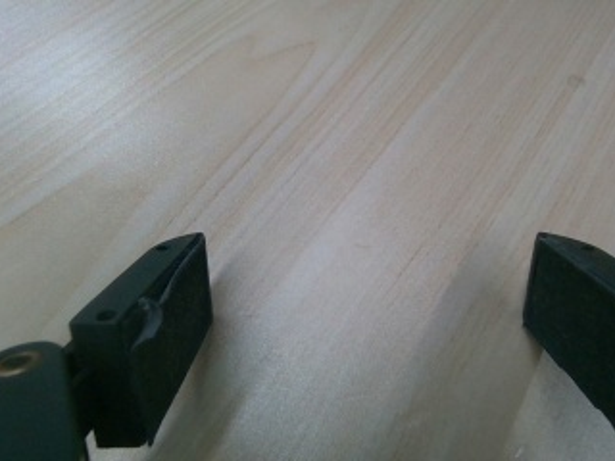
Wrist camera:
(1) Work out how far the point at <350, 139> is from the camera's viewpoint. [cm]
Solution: 13.3 cm
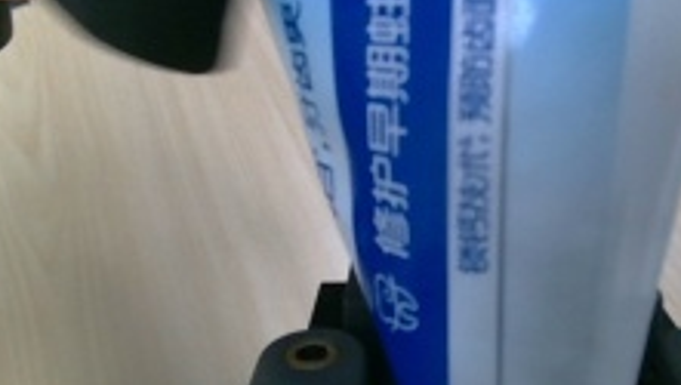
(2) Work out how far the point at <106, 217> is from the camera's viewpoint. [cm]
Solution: 32.2 cm
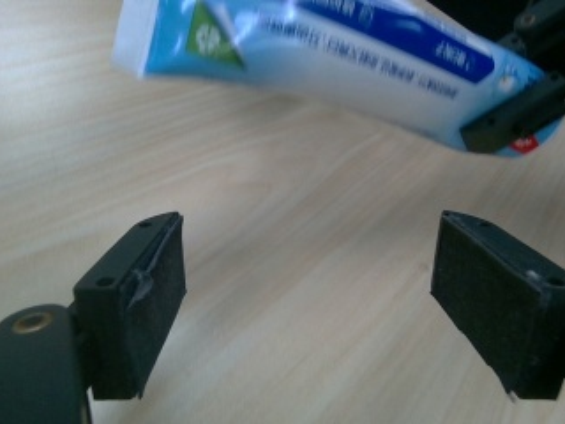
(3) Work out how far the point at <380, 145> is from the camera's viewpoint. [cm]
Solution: 26.3 cm
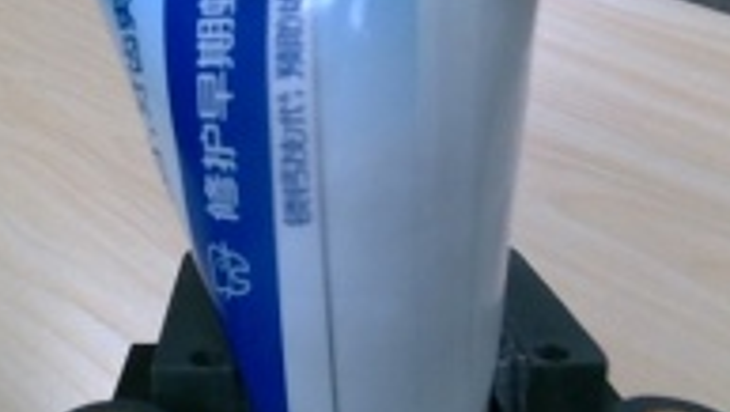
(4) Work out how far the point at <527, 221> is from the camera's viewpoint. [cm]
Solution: 26.3 cm
